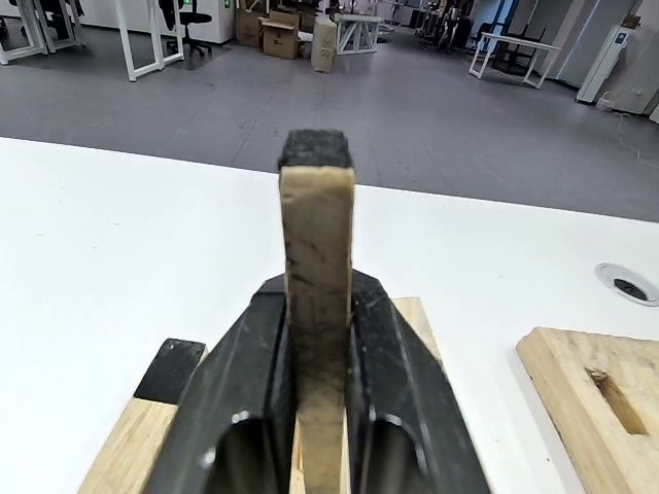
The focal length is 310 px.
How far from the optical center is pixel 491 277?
291mm

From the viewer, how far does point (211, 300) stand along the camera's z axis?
0.750 ft

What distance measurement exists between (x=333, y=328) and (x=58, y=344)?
20.8cm

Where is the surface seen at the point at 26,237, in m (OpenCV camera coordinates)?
(-0.247, -0.022, 0.251)

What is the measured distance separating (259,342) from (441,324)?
0.204 metres

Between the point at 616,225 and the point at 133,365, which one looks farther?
the point at 616,225

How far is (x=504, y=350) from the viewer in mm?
228

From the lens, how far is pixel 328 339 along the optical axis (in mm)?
67

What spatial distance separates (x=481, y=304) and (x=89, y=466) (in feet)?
0.895

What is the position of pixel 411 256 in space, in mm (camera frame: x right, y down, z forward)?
(77, -7, 299)

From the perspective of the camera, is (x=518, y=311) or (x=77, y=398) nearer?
(x=77, y=398)

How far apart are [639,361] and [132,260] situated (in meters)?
0.369

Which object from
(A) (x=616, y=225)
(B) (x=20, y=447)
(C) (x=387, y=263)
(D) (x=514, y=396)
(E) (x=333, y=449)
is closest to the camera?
(E) (x=333, y=449)

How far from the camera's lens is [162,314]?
0.213 meters

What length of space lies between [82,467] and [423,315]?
0.202m

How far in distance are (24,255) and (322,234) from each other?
0.959ft

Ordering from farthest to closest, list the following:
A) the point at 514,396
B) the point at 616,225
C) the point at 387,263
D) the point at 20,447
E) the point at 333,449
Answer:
the point at 616,225
the point at 387,263
the point at 514,396
the point at 20,447
the point at 333,449

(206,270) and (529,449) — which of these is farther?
(206,270)

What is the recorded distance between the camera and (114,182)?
0.324m

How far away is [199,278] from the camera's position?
9.57 inches

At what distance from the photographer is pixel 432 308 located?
0.251 meters

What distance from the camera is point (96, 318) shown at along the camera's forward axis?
205 mm

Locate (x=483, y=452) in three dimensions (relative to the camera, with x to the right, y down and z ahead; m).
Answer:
(0.084, 0.104, 0.172)
